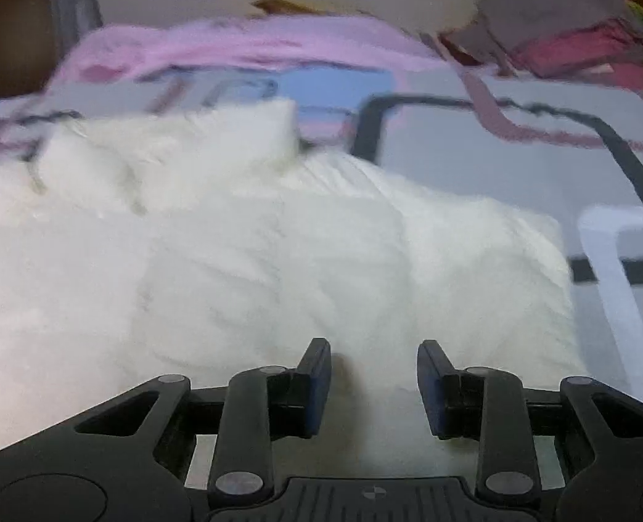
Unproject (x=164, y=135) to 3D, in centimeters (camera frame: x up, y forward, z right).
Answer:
(9.4, 32.9, -12.2)

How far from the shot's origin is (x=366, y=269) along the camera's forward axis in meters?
0.207

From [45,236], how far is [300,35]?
21.00 inches

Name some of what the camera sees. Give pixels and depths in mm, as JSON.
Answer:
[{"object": "stacked clothes", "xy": [566, 29], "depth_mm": 1017}]

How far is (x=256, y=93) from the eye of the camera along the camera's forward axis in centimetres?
45.8

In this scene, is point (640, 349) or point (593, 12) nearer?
point (640, 349)

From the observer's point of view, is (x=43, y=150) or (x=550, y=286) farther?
(x=43, y=150)

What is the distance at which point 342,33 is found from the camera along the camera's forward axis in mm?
676

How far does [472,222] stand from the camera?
0.711ft

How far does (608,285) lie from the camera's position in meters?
0.230

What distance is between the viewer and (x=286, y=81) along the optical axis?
0.478 m

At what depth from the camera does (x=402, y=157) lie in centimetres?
34.5

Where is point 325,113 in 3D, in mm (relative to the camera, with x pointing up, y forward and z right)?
(136, 411, 2)

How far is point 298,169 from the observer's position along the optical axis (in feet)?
0.901

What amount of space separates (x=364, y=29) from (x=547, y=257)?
0.653 metres

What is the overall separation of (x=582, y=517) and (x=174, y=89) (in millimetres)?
540

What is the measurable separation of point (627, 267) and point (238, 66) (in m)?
0.568

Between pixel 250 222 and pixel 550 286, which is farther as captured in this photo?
pixel 250 222
